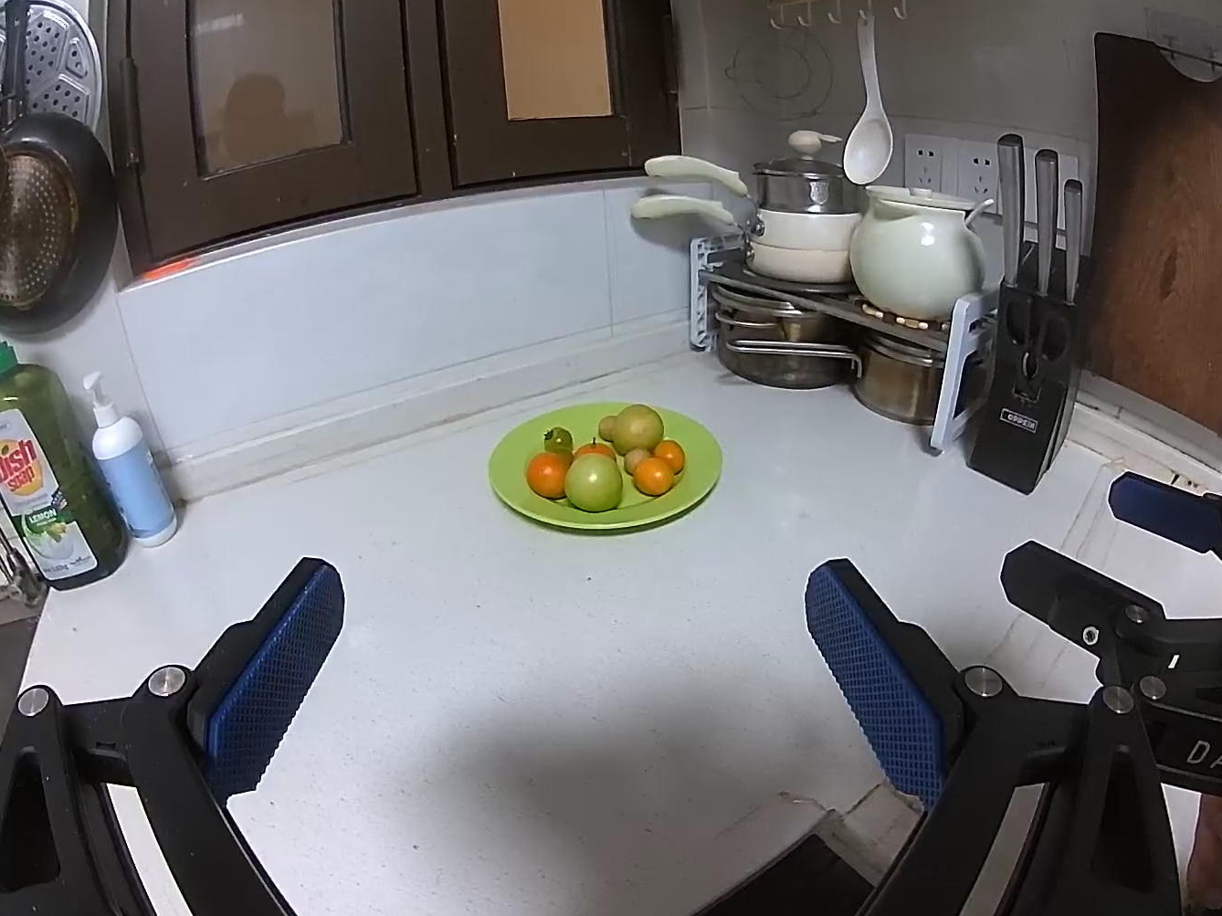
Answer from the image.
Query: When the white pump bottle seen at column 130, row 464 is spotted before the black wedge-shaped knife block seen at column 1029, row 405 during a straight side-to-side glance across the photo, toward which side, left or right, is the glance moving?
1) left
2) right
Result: 2) right
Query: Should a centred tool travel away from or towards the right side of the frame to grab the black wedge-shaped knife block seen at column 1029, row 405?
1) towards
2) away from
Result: 1) towards
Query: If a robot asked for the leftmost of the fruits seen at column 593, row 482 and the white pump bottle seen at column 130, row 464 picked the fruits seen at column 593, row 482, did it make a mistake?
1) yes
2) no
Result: 1) yes
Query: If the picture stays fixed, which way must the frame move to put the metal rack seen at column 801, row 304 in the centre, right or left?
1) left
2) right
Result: 2) right
